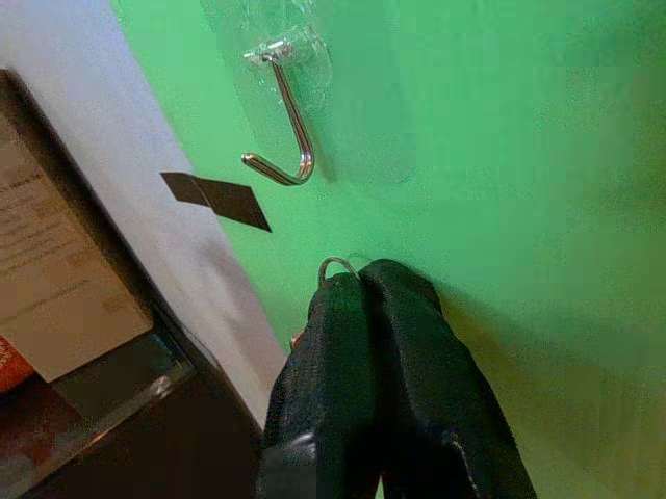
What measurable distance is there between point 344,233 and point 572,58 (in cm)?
6.6

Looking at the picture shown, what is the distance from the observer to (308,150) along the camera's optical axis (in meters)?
0.098

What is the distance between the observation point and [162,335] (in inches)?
25.40

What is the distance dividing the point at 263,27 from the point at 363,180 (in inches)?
1.54

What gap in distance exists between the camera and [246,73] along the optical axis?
0.343ft

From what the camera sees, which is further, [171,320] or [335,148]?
[171,320]

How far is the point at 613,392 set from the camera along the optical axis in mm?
74

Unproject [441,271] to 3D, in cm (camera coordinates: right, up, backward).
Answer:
(2.4, -0.5, -8.9)

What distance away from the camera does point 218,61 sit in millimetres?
112

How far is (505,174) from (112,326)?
2.256ft

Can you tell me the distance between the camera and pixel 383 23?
2.70 inches

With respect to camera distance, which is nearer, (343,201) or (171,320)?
(343,201)

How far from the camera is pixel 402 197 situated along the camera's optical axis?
87 millimetres

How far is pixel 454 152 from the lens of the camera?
0.236 ft

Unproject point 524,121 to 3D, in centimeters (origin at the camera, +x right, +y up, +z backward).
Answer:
(2.8, 1.8, -6.1)

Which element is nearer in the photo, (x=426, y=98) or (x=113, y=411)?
(x=426, y=98)

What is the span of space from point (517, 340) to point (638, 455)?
0.095 ft

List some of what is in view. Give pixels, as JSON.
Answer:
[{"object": "small clear-backed metal hook", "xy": [283, 136]}]
